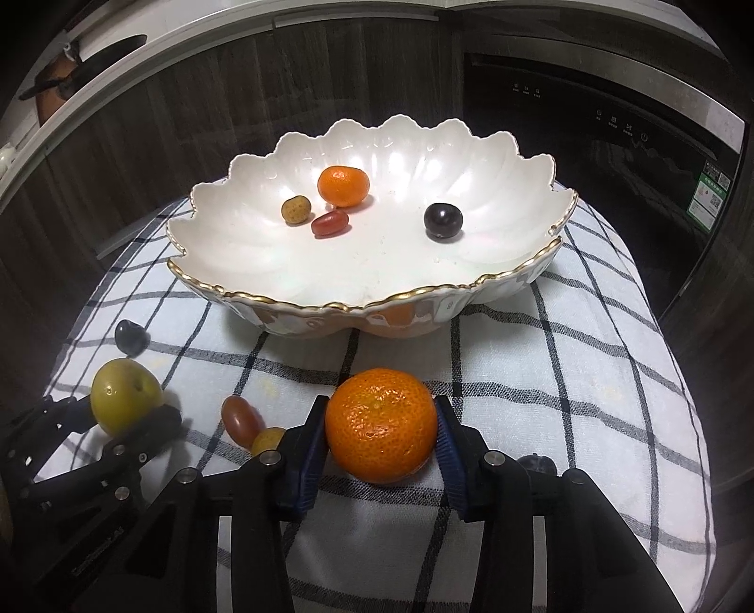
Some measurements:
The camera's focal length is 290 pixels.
Operator: Advising a photographer using on-camera flash on two matching objects: which risks being overexposed, the mandarin at (x=381, y=418) or the dark purple round fruit at (x=443, y=220)? Format: JSON
Robot: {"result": "the mandarin"}
Operator: Considering only the small brownish-yellow round fruit at (x=268, y=439) and the dark purple round fruit at (x=443, y=220), is the dark purple round fruit at (x=443, y=220) in the background or the foreground? Format: JSON
Robot: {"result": "the background"}
Operator: To widen the gap between the small brownish-yellow round fruit at (x=268, y=439) and the dark purple round fruit at (x=443, y=220) by nudging only the dark purple round fruit at (x=443, y=220), which side of the dark purple round fruit at (x=443, y=220) do you touch, left or right, in the camera's view? Format: JSON
Robot: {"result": "left"}
Operator: Once the image is turned upside down by a half-turn rotation, is the small brownish-yellow round fruit at (x=268, y=439) on the left or right of the dark purple round fruit at (x=443, y=220)? Format: JSON
Robot: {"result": "right"}
Operator: Picture a shutter sliding down over the image from the top. Which gets covered first: the mandarin at (x=381, y=418) or the dark purple round fruit at (x=443, y=220)? Format: JSON
Robot: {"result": "the dark purple round fruit"}
